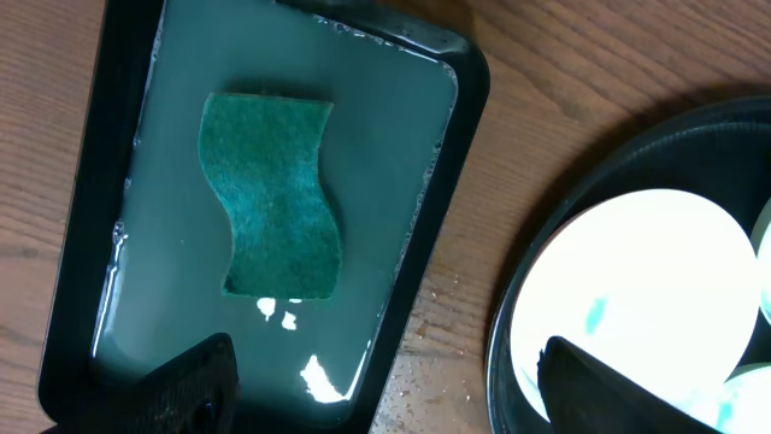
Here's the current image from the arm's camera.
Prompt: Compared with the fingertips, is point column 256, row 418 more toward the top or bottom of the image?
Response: Bottom

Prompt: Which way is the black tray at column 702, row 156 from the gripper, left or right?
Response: Right

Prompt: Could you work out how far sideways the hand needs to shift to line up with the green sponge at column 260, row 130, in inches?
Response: 2.6 in left

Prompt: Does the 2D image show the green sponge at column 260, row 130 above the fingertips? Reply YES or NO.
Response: YES

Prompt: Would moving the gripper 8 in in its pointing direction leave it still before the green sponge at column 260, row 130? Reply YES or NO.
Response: NO

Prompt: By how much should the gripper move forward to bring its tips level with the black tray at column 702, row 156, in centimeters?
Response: 18.8 cm

